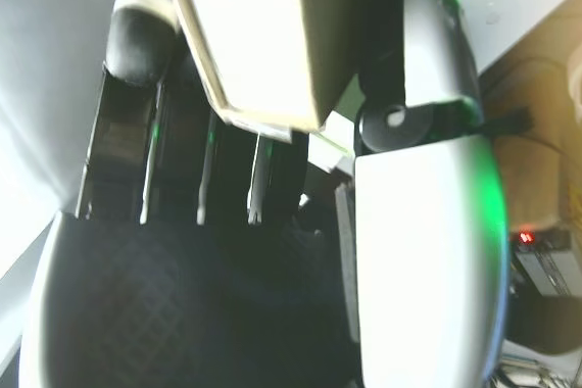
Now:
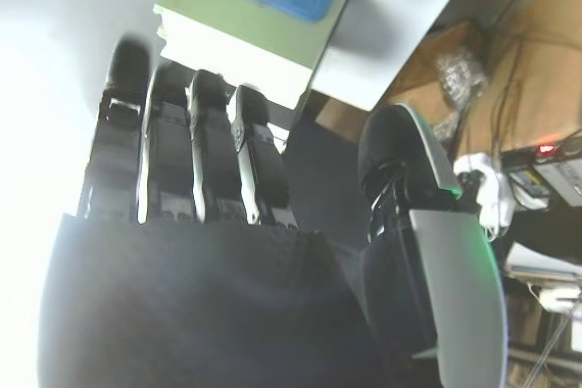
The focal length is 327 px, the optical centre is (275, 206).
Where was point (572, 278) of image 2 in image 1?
[533, 365]
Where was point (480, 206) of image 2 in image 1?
hidden
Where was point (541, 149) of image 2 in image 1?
[522, 237]
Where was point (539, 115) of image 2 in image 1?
[518, 205]
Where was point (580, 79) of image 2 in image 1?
[556, 175]
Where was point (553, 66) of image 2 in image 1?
[528, 160]
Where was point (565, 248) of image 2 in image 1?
[531, 336]
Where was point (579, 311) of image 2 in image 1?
out of view
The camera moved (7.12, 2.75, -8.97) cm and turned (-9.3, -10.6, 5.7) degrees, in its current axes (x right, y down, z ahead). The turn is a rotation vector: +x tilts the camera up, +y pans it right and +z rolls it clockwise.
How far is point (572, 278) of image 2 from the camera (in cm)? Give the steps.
Same point in image 1: (533, 365)
Lens distortion: too large to triangulate
Depth by eye ≈ 78.2 cm
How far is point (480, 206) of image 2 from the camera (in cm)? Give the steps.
Same point in image 1: hidden, so can't triangulate
Depth by eye ≈ 79.2 cm
